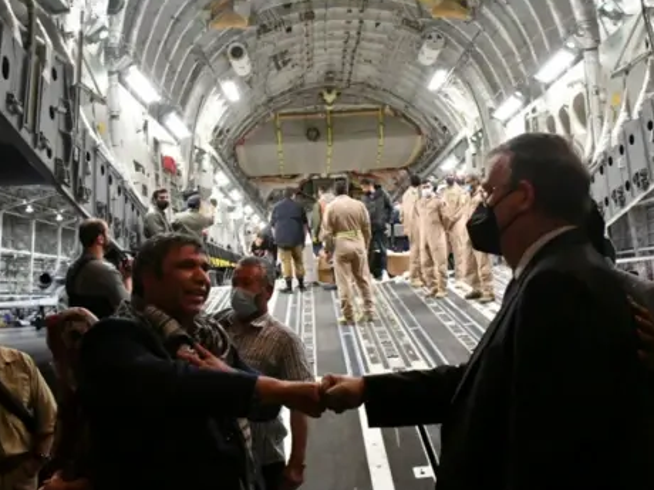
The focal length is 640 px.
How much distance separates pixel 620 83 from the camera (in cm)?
1143

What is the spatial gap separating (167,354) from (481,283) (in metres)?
7.86

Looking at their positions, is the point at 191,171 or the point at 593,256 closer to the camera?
the point at 593,256

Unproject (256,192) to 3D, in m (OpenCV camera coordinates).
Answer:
(-3.12, -2.34, 29.12)

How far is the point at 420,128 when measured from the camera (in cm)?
2524

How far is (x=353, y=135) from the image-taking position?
84.8 ft

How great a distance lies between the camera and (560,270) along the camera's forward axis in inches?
52.6

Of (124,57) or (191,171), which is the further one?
(191,171)

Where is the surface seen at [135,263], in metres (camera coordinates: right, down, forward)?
(-0.61, 0.06, 2.10)

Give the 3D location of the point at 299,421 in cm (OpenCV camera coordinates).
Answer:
(-14, 87, 317)

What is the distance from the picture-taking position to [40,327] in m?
9.09

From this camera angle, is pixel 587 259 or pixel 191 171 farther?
pixel 191 171

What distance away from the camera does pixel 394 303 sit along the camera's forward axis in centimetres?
979

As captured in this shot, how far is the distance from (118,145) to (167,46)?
3737mm

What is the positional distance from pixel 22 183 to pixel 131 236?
1.81m

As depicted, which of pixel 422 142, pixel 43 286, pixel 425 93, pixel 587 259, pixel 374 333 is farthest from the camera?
pixel 422 142

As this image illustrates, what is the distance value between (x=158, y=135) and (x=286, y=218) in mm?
6305

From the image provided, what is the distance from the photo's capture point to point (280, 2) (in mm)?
16070

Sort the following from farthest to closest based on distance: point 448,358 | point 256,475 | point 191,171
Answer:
point 191,171, point 448,358, point 256,475

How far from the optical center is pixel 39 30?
5805 millimetres

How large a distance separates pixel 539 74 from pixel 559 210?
44.6ft

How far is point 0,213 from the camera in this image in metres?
11.1

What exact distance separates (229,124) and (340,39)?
5.28 m
